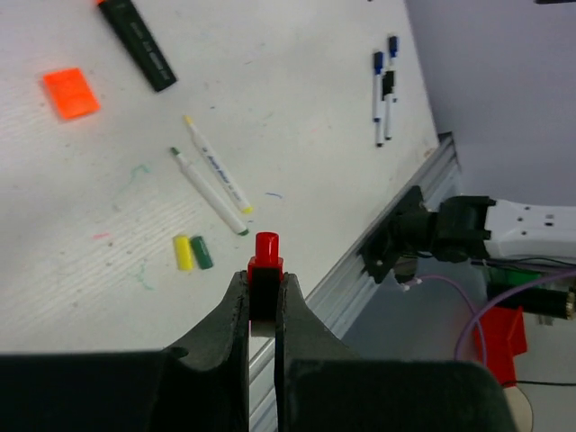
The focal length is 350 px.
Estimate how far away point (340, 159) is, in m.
0.486
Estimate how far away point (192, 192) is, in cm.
32.9
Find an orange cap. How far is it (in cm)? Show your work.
Position in the image: (70, 94)
Endpoints: (53, 101), (87, 84)
Size in pixels = sqrt((87 - 53)**2 + (101 - 84)**2) = 38 px
Physical size ~ 2.6 cm
Depth = focal length * physical size / size in pixels = 350 * 2.6 / 38 = 23.9 cm
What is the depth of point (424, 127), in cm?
66.3
